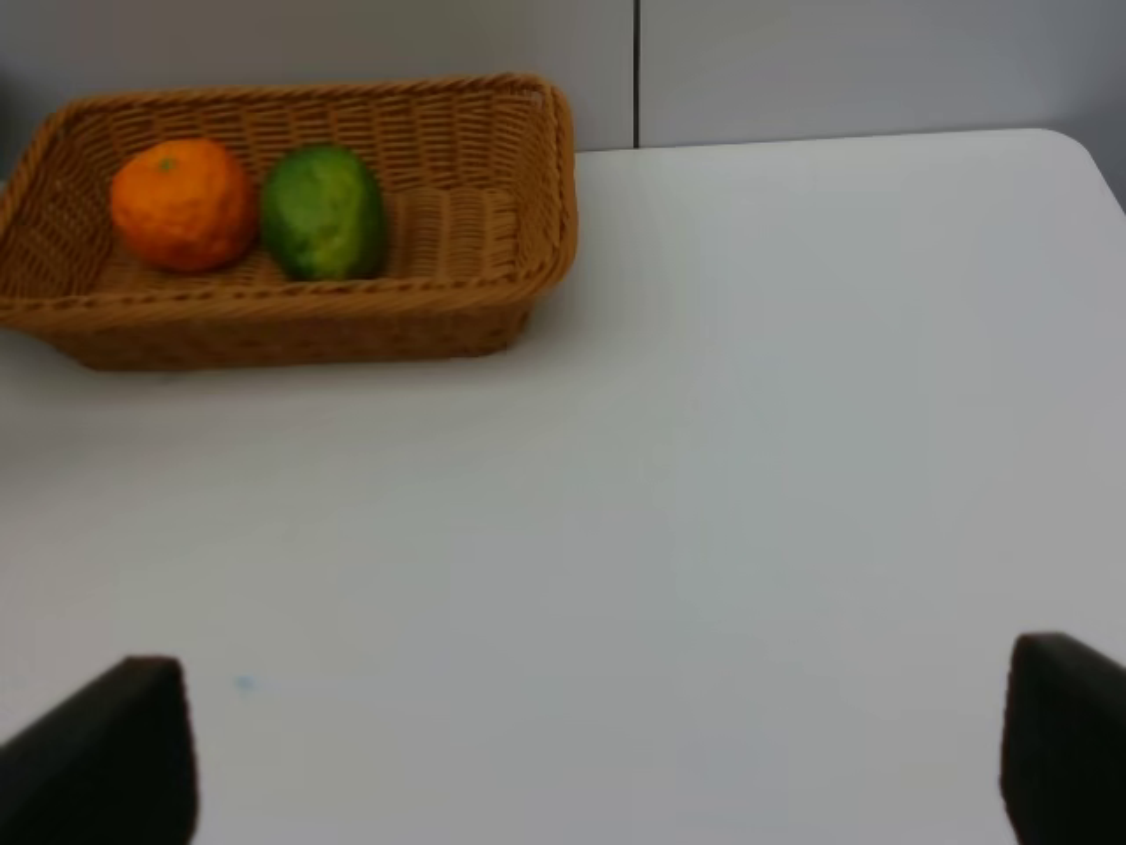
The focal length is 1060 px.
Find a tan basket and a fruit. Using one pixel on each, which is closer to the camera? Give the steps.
Tan basket: at (470, 157), depth ≈ 61.2 cm
Fruit: at (182, 198), depth ≈ 53.4 cm
Comparison: 53.4 < 61.2
Closer to the camera: fruit
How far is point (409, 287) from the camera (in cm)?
48.2
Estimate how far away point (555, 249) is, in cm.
49.6
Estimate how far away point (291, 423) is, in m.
0.510
